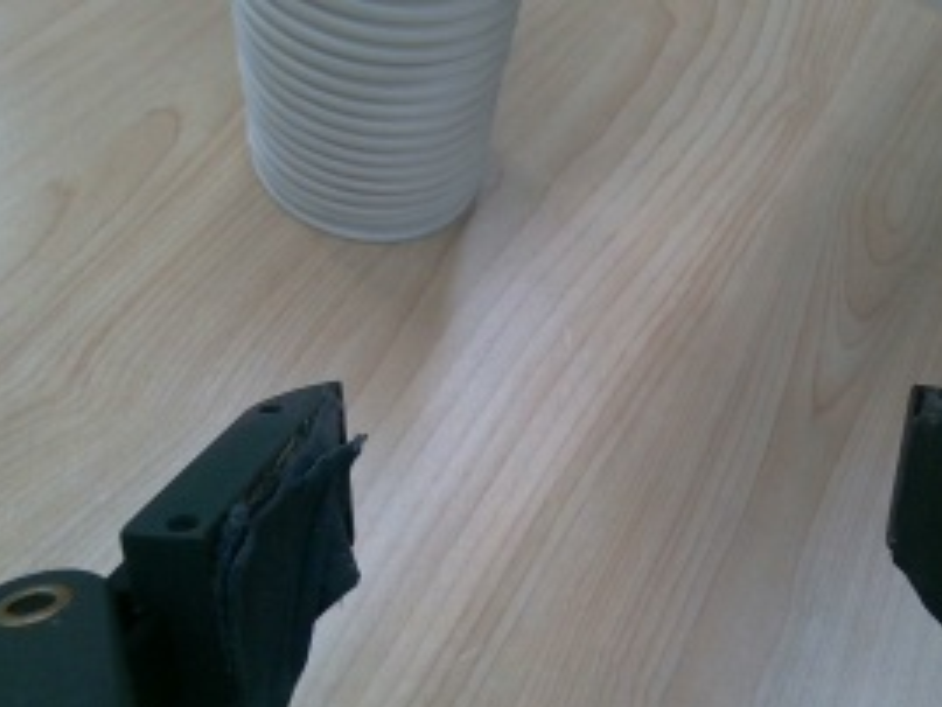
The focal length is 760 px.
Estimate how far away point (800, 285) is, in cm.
26.6
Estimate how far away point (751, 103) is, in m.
0.31
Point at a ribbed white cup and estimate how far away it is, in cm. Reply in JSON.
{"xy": [372, 75], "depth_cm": 18.0}
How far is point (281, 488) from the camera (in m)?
0.08
